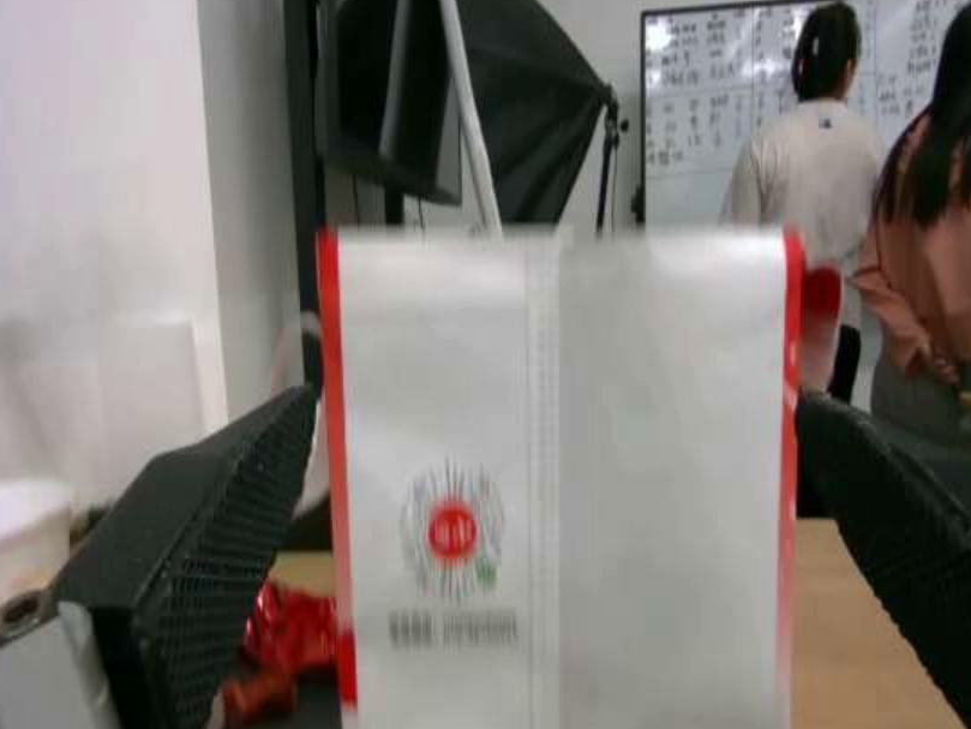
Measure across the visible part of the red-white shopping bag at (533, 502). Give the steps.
Actual size ≈ 18.6 cm
Edge pixels: (333, 504), (794, 501)
Apparent size = √((794 − 333)² + (504 − 501)²) = 461 px
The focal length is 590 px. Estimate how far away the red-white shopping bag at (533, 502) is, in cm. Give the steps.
Depth = focal length × actual size / apparent size = 590 × 18.6 / 461 = 23.8 cm
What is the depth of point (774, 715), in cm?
23.8
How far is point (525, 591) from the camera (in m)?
0.251
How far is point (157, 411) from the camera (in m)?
0.828
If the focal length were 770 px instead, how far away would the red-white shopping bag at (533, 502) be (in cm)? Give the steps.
Depth = focal length × actual size / apparent size = 770 × 18.6 / 461 = 31.1 cm
